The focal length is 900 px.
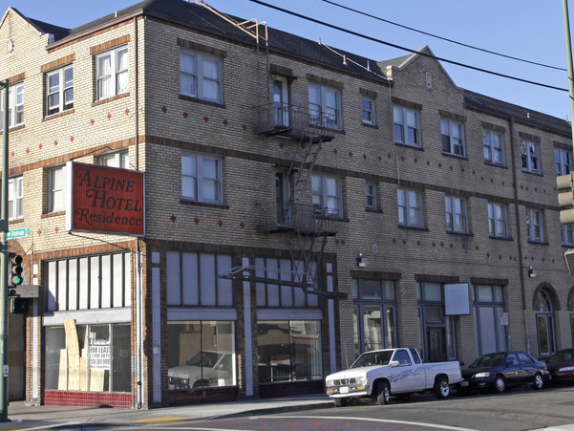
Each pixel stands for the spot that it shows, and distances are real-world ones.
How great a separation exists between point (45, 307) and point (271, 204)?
323 inches

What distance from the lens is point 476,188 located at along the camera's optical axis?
3981cm

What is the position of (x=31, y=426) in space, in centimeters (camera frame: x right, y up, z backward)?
(-624, -516, -2263)

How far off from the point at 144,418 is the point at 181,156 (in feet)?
27.3

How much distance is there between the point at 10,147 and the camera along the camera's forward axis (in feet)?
106

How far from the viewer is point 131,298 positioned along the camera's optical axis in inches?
1064

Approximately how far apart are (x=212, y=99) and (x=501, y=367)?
43.7 feet

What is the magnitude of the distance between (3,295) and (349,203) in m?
13.7

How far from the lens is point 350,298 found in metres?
32.8

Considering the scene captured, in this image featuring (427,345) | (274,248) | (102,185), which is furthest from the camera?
(427,345)

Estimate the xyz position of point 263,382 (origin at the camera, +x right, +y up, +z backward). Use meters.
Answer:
(-0.76, -5.39, -29.40)

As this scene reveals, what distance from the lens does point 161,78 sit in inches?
1090

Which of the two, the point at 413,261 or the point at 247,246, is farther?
the point at 413,261

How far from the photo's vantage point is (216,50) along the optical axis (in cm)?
2942

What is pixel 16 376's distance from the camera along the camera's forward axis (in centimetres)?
3176

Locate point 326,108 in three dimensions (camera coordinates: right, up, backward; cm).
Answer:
(146, 400, -3337)

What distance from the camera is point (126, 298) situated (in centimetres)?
2734

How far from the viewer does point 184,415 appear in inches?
950

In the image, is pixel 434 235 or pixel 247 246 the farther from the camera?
pixel 434 235

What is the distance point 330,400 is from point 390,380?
7.50 ft

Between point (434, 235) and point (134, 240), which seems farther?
point (434, 235)

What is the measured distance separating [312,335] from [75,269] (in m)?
8.40

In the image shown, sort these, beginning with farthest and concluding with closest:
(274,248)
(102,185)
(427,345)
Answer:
(427,345)
(274,248)
(102,185)
